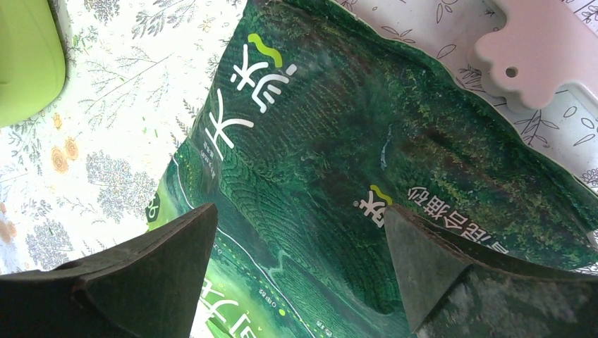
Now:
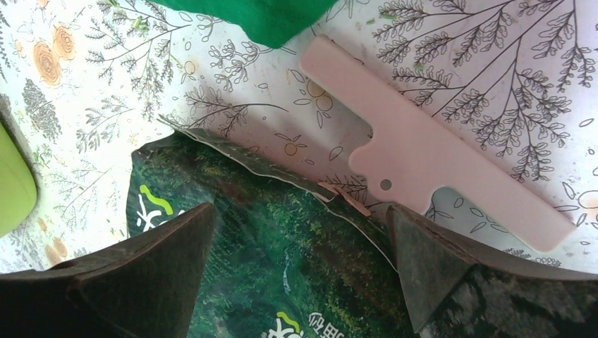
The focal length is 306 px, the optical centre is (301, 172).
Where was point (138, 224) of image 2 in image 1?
[232, 80]
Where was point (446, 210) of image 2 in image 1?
[552, 120]
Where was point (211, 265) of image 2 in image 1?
[316, 123]
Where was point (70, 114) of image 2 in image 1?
out of view
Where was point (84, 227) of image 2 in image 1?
[110, 126]
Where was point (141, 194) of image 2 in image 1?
[247, 44]
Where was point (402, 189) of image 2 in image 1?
[530, 77]
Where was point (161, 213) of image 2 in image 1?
[267, 64]
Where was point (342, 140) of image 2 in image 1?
[458, 37]
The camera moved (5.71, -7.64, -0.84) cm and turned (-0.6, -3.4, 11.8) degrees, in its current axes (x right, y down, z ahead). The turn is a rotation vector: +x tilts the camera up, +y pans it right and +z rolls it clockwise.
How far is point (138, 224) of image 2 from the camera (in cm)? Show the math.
Match in image 1: (232, 80)
Lens distortion: small
Corrected for the turn = (232, 80) rotated by (0.6, 3.4, -11.8) degrees = (233, 92)
Shift in y = 92 - 224 = -132 px
Pixels from centre = 92 - 172 = -80 px
Depth = (focal length * move down - pixels from centre * move ahead) / shift = (306 * (-7.64) - (-80) * (-0.84)) / (-132) = (-2337.84 - 67.2) / (-132) = -2405.04 / (-132) = 18.2 cm
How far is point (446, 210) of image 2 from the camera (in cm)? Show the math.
Match in image 1: (552, 120)
Lens distortion: small
Corrected for the turn = (552, 120) rotated by (0.6, 3.4, -11.8) degrees = (567, 59)
Shift in y = 59 - 210 = -151 px
Pixels from centre = 59 - 172 = -113 px
Depth = (focal length * move down - pixels from centre * move ahead) / shift = (306 * (-7.64) - (-113) * (-0.84)) / (-151) = (-2337.84 - 94.92) / (-151) = -2432.76 / (-151) = 16.1 cm
